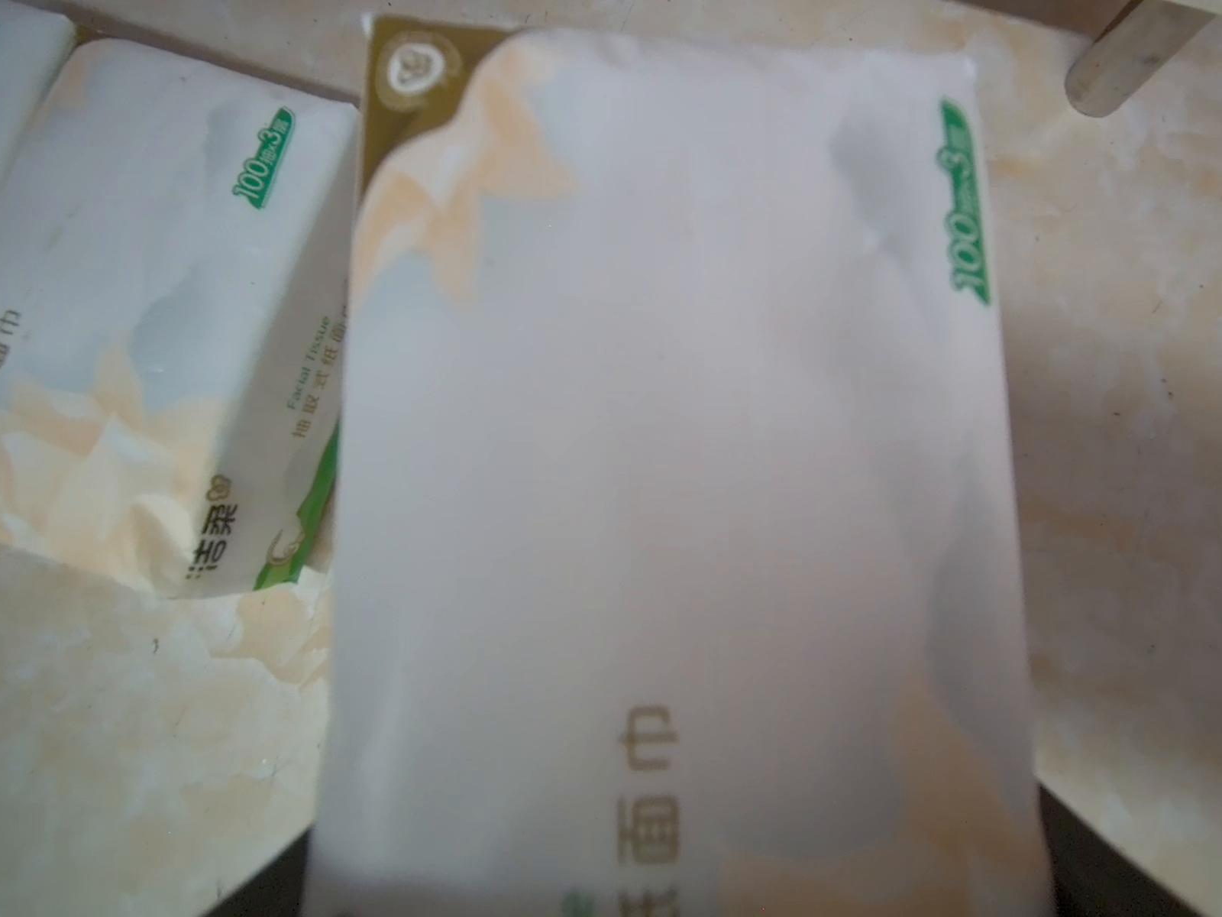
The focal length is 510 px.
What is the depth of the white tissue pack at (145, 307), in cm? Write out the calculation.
True span ~ 13.9 cm
Edge pixels: (123, 581), (166, 53)
Apparent span = sqrt((166 - 123)**2 + (581 - 53)**2) = 530 px
Distance from the camera = focal length * true span / apparent span = 510 * 13.9 / 530 = 13.4 cm
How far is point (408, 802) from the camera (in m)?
0.050
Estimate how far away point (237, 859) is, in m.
0.172
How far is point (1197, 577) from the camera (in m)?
0.190
